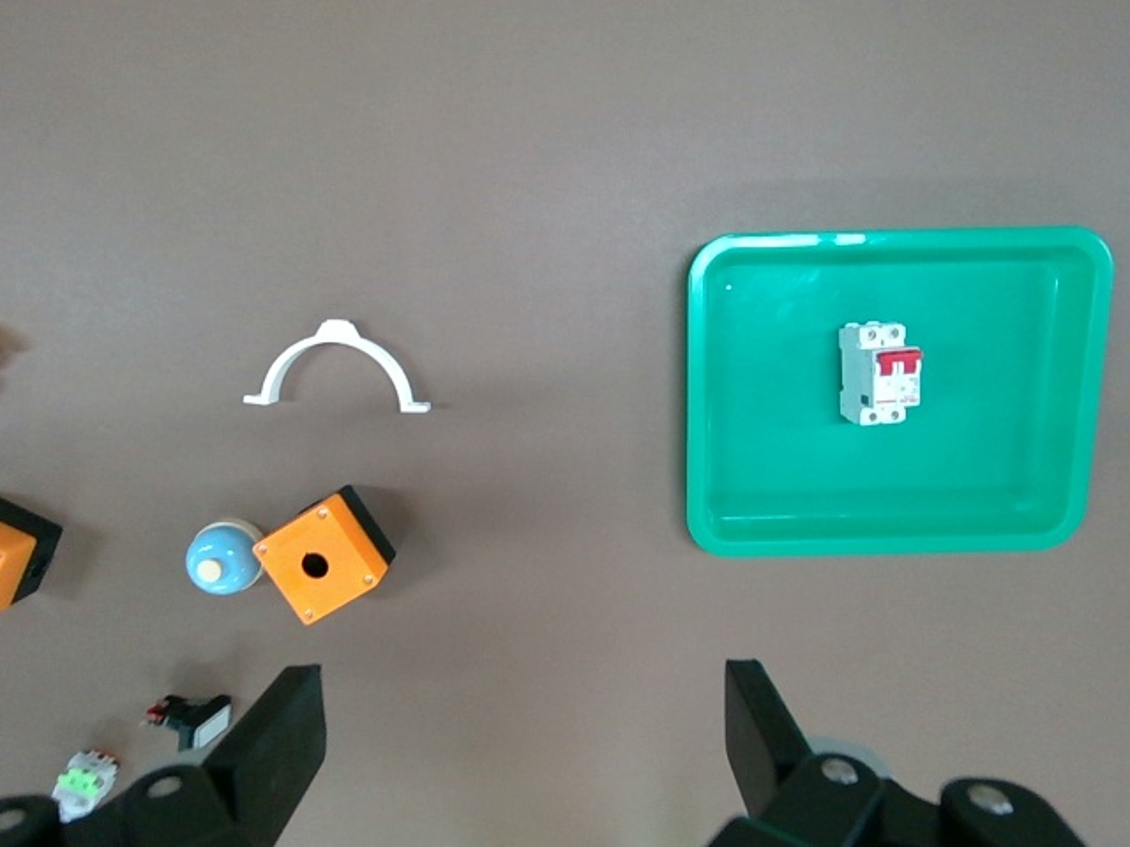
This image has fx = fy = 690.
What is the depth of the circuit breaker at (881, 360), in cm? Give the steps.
Physical span: about 7.7 cm
Edges: (881, 323), (881, 424)
Apparent span = 424 - 323 = 101 px
Depth = focal length * physical span / apparent span = 690 * 7.7 / 101 = 52.6 cm
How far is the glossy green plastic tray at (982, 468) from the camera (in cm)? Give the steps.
Physical span: about 26.1 cm
Edges: (896, 232), (903, 552)
Apparent span = sqrt((903 - 896)^2 + (552 - 232)^2) = 320 px
Depth = focal length * physical span / apparent span = 690 * 26.1 / 320 = 56.3 cm
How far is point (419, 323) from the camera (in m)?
0.564
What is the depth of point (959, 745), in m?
0.628
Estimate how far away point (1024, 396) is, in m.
0.569
